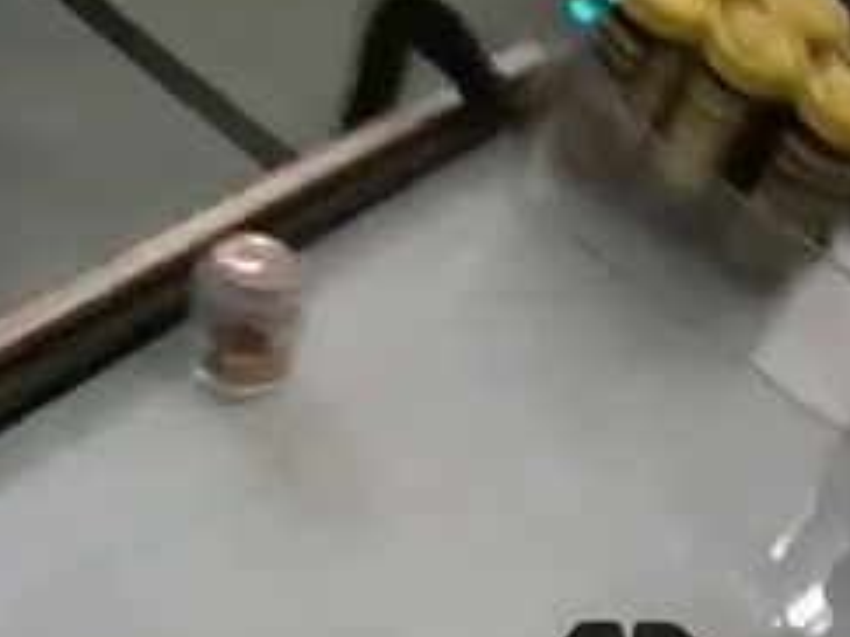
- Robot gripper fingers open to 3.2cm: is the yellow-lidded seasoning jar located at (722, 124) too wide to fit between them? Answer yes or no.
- yes
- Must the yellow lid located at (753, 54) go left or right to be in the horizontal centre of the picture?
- left
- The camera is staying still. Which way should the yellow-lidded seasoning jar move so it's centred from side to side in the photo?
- left
